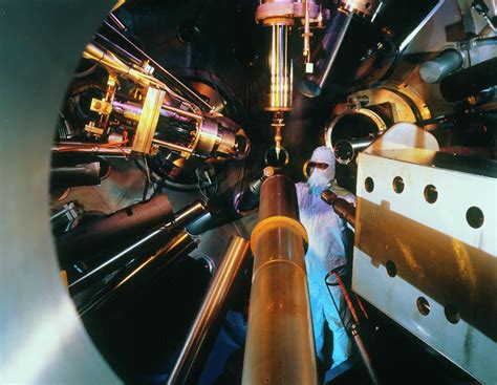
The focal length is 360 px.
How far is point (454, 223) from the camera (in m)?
1.161
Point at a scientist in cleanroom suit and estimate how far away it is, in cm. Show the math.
Pixel: (325, 255)
Edge pixels: (317, 148), (333, 366)
Size in the image = √((333 − 317)² + (366 − 148)²) = 219 px
Actual size ≈ 168.7 cm
Depth = focal length × actual size / size in the image = 360 × 168.7 / 219 = 277.3 cm
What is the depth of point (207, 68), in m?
2.843
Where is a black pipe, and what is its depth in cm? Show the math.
Pixel: (141, 246)
Edge pixels: (70, 291), (204, 205)
Size in the image = √((204 − 70)² + (291 − 205)²) = 159 px
Actual size ≈ 104.2 cm
Depth = focal length × actual size / size in the image = 360 × 104.2 / 159 = 235.9 cm
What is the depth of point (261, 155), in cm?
302.1
